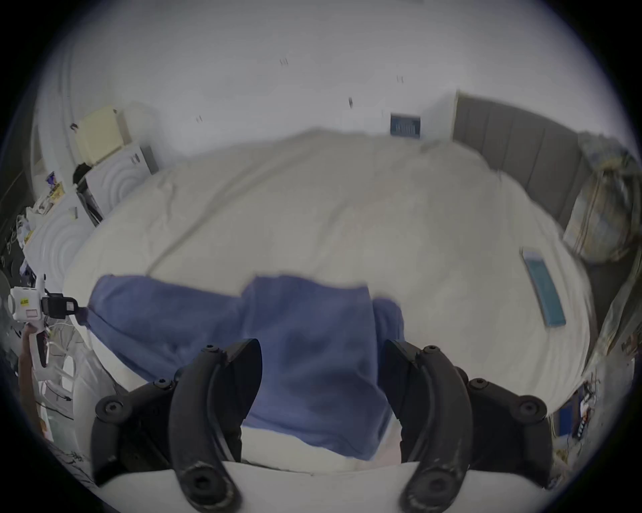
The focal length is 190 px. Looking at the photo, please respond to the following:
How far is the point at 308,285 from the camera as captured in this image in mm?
235

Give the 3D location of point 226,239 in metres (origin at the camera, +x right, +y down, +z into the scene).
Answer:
(-0.182, -0.033, 0.339)

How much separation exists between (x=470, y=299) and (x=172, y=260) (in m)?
0.523

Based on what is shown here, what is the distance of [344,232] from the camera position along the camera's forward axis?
1.044 feet

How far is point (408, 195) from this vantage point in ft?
1.259

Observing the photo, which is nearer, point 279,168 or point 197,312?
point 197,312

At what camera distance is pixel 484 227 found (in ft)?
0.963

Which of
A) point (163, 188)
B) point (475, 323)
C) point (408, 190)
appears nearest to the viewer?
point (475, 323)

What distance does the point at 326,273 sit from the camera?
26.6 centimetres

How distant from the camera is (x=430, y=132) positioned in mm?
832

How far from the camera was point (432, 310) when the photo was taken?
208 millimetres

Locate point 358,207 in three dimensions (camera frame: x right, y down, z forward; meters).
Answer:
(0.074, -0.098, 0.363)

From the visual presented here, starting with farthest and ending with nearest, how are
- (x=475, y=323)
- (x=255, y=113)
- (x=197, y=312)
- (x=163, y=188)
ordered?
(x=255, y=113)
(x=163, y=188)
(x=197, y=312)
(x=475, y=323)

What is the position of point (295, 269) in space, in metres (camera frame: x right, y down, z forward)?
(-0.037, 0.019, 0.279)

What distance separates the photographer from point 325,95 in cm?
78.7

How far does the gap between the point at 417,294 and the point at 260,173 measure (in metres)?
0.544

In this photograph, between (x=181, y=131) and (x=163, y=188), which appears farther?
(x=181, y=131)

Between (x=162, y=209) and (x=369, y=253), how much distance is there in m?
0.647

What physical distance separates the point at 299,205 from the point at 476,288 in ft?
1.182

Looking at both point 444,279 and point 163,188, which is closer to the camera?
point 444,279

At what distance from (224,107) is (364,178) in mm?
1083

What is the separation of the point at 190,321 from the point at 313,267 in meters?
0.198

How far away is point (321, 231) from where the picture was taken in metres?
0.327
